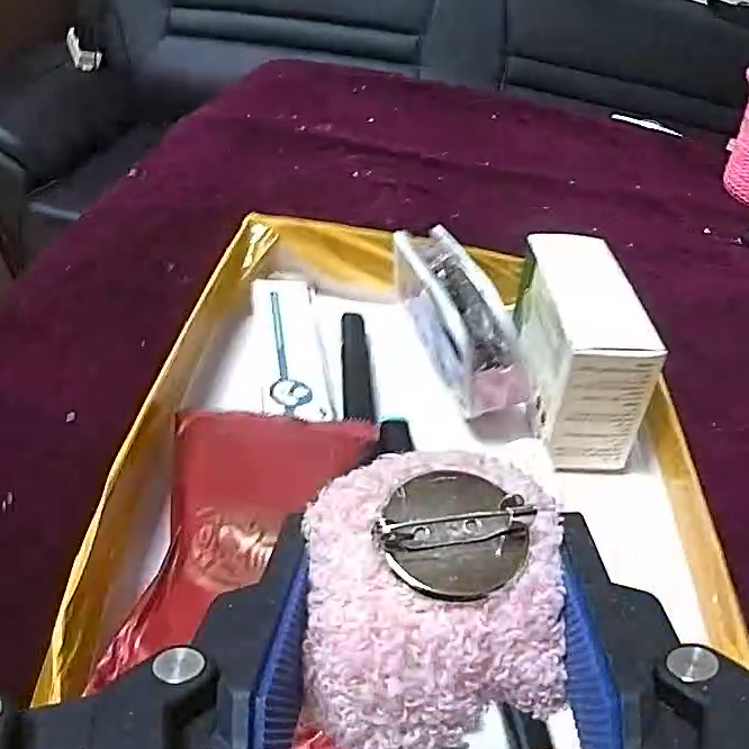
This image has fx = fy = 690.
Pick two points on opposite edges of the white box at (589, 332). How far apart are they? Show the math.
True size ≈ 12.2 cm
Endpoints: (572, 235), (615, 471)
Size in pixels = √((615 - 572)² + (471 - 235)²) = 240 px
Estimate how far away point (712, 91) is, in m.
1.571
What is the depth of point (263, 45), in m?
1.458
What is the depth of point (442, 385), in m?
0.352
